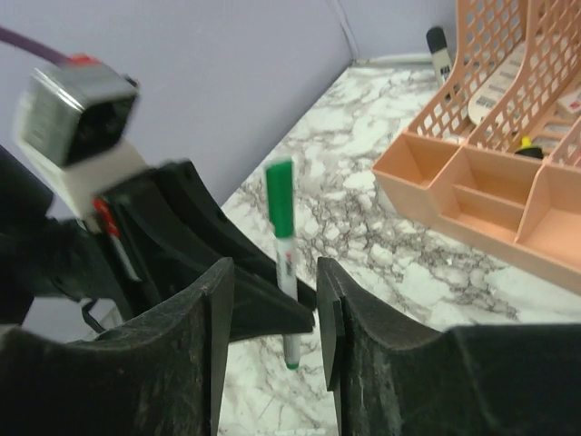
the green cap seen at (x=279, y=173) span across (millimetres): 12
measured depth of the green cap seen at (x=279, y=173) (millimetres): 171
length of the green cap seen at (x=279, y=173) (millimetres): 40
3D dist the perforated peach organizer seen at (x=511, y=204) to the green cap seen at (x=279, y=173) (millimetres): 265
